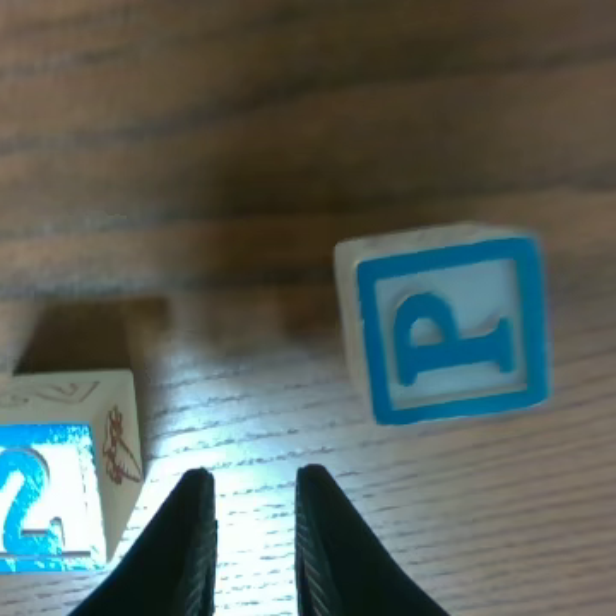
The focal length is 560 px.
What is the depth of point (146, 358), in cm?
12.7
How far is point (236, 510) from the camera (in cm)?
13.3
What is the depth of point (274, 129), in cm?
11.6
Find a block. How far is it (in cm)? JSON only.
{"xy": [38, 456], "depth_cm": 10.0}
